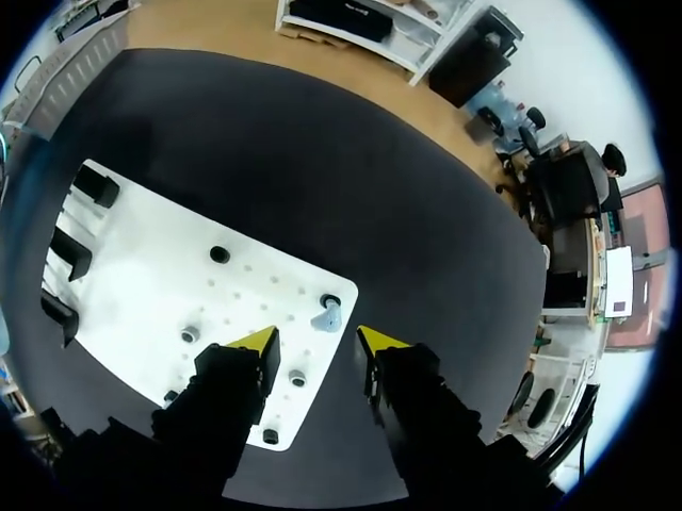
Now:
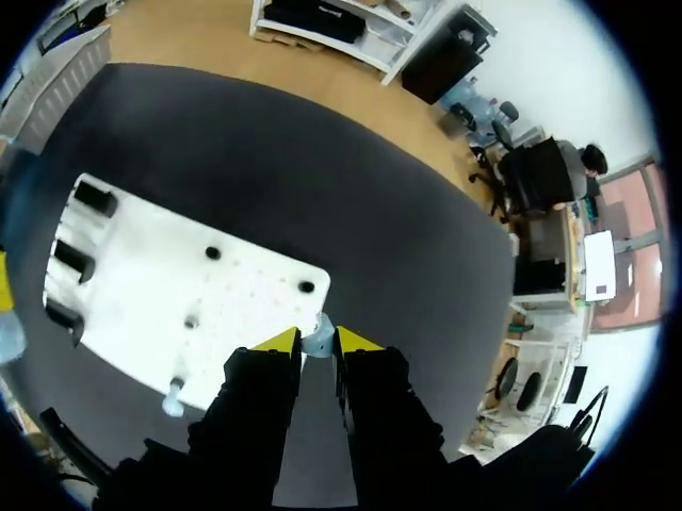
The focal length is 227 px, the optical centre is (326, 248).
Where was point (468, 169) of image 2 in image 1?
[494, 179]
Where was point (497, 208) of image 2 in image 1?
[523, 216]
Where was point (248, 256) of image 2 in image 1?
[262, 260]
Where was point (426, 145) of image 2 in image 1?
[454, 149]
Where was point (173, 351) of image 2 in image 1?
[171, 361]
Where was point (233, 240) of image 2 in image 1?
[245, 240]
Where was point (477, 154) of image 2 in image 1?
[504, 161]
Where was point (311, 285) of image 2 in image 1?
[336, 300]
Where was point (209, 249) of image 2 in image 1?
[216, 250]
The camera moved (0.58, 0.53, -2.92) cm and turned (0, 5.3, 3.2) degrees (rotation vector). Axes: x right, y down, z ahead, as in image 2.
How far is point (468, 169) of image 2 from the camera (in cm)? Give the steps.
In image 1: (494, 179)
Lens distortion: too large to triangulate
Estimated depth ≈ 143.5 cm
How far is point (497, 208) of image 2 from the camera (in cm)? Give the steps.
In image 1: (523, 216)
Lens distortion: too large to triangulate
Estimated depth ≈ 145.6 cm
